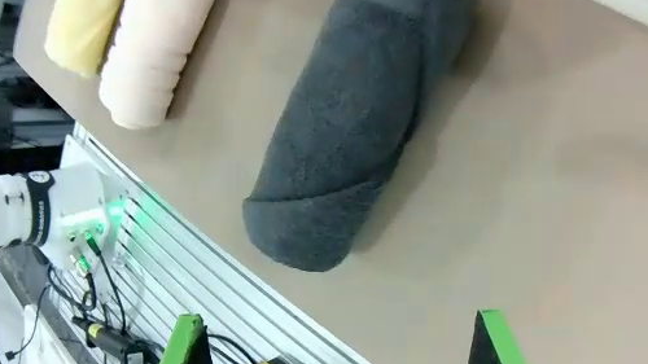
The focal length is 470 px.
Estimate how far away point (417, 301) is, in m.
0.333
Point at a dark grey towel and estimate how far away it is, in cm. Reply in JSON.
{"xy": [394, 30], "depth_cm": 24.5}
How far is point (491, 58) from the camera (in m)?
0.287
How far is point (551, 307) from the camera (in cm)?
28.5
